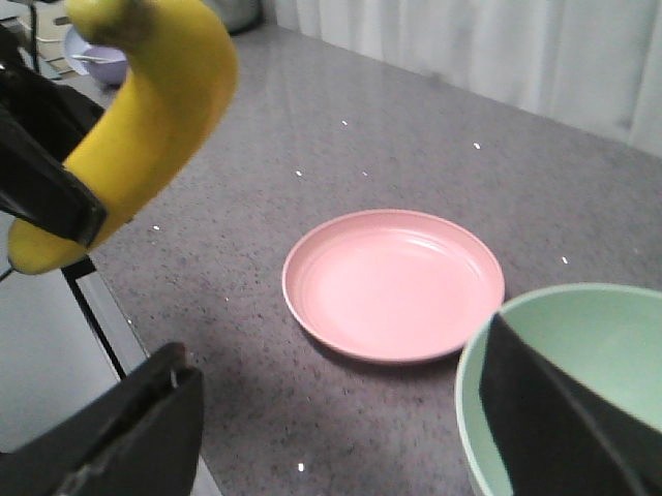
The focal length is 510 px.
which way vertically in the image should the gripper go to back away from the banana located at (x=176, y=93), down or up?
down
In this gripper-camera view, which is farther from the fingertips: the pink plate located at (x=391, y=286) or the green bowl located at (x=598, y=331)?
pink plate
The pink plate located at (x=391, y=286) is the target. Which way does the banana located at (x=176, y=93) have to move in the image to reach it, right or left?
right
Seen from the camera, does the banana located at (x=176, y=93) appear closer or farther than the pink plate located at (x=391, y=286)?
closer
